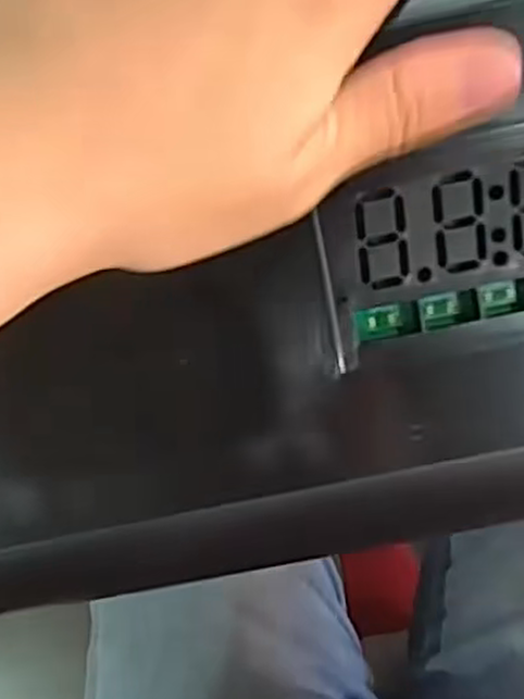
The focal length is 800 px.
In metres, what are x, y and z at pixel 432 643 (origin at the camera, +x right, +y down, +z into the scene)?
(0.105, 0.184, 0.500)

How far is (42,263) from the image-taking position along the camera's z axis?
16.2 centimetres

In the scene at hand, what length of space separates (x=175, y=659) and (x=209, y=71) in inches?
13.88

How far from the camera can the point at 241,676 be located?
1.421 ft

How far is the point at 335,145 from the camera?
0.18 metres

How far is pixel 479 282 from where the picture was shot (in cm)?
20.9

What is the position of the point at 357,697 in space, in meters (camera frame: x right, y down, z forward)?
(0.055, 0.207, 0.469)

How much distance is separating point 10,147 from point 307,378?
9.5cm

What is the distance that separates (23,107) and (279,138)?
5.3cm

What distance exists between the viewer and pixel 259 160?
17.2cm

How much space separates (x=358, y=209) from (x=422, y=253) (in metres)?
0.02

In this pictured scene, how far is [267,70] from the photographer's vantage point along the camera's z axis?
16.7 cm

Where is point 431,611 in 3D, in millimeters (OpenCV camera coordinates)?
(107, 169, 514)

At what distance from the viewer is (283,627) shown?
44.9 cm

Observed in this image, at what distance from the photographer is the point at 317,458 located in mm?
212

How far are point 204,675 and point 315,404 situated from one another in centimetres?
27.8

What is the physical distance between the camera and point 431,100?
0.18m
